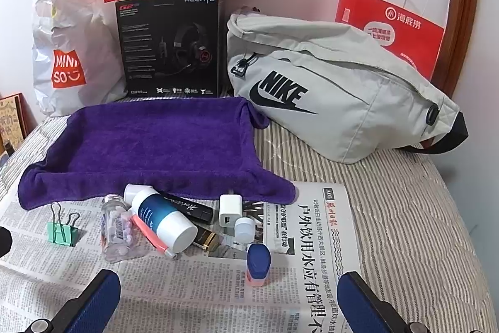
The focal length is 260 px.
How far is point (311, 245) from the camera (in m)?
0.28
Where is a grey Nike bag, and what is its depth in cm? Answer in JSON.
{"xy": [323, 80], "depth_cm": 33.1}
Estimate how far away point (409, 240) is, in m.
0.28
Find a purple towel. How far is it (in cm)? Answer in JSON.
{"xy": [192, 148], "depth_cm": 39.1}
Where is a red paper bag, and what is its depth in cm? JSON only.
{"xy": [409, 35], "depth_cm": 33.5}
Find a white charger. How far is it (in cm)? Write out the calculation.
Position in the image: (229, 202)
Edge pixels: (230, 194), (230, 227)
Span in the image = 227 - 194 = 33 px
Physical span ≈ 3.8 cm
Depth = focal length * physical span / span in the image = 260 * 3.8 / 33 = 29.9 cm
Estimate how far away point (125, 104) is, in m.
0.43
